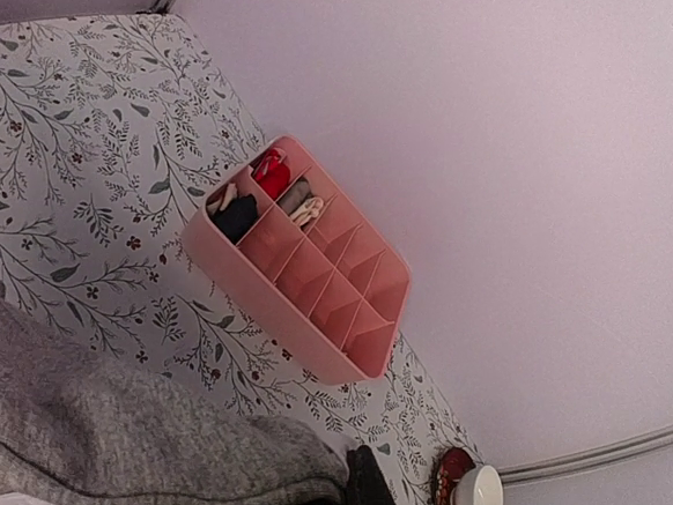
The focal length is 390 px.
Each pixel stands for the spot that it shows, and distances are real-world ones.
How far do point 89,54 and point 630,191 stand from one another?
2.583ft

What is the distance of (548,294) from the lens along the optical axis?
543mm

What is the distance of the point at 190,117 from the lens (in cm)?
54.6

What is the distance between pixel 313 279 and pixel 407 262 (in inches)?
7.04

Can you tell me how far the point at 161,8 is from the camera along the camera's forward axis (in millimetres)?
619

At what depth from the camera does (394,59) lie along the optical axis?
1.680ft

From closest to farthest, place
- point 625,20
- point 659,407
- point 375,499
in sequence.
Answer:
point 375,499 < point 625,20 < point 659,407

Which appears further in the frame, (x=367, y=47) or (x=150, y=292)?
(x=367, y=47)

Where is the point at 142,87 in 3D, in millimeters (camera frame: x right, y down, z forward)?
(-285, -245, 499)

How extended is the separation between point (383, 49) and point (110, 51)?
1.348 ft

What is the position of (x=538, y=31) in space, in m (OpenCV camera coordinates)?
(0.261, -0.287, 0.409)

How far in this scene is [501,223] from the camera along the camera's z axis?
0.540 meters

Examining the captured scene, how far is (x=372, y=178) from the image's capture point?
0.607 m

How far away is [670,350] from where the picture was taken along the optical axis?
0.467m

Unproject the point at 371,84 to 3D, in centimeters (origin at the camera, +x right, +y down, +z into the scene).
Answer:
(5.2, -24.7, 54.4)

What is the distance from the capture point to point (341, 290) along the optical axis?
541mm

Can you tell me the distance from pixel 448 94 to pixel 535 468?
2.404 ft

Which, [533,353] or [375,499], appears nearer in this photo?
[375,499]

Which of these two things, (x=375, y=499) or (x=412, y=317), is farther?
(x=412, y=317)

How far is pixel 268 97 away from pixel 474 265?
0.435 metres

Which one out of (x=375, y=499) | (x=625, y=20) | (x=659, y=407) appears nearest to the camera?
(x=375, y=499)

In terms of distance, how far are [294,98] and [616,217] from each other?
0.525 meters

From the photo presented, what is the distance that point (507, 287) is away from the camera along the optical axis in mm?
573
